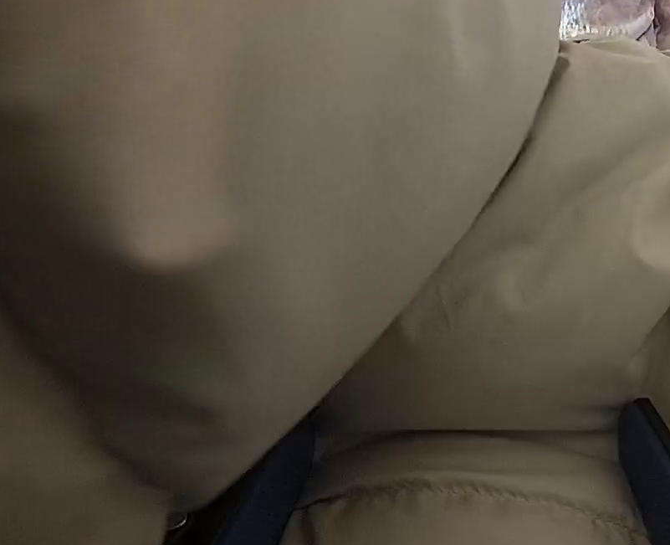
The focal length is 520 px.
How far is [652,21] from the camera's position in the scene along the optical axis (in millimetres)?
273

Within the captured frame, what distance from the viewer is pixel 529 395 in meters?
0.10

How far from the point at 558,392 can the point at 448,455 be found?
27mm

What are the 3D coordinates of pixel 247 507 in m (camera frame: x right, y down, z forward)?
(-0.017, 0.040, 0.083)

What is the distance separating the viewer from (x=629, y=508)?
0.09 m

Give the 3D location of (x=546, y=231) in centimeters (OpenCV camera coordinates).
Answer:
(4.0, -0.8, 9.1)

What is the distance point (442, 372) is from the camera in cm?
9.7

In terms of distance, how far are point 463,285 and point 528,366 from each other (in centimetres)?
2.0

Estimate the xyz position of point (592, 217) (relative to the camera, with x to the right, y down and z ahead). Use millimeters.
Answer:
(49, -11, 89)

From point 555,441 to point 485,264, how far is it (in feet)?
0.15

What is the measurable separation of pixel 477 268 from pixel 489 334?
1.3 centimetres

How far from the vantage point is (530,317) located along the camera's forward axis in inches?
3.53

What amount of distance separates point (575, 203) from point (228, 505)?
8.6 centimetres

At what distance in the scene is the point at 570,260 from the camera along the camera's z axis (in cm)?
8.9

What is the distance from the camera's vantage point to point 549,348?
0.297 ft

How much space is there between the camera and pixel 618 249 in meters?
0.09

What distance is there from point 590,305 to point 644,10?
1.010 ft

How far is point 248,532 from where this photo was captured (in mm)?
82
